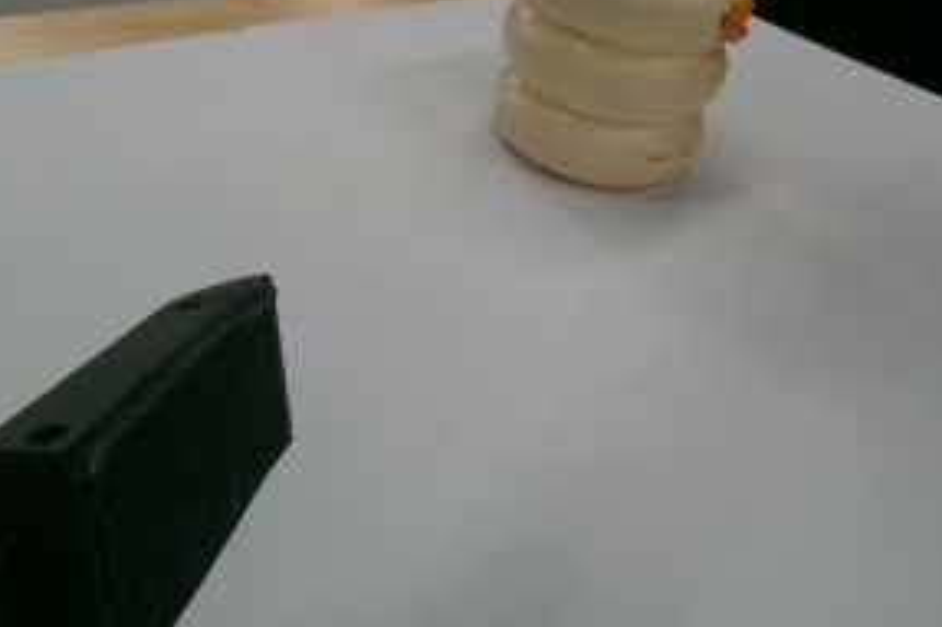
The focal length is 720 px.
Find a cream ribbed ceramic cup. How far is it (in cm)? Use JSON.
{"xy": [628, 8], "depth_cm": 27.1}
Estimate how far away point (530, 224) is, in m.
0.293
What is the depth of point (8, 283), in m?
0.215
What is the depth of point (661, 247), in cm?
29.9
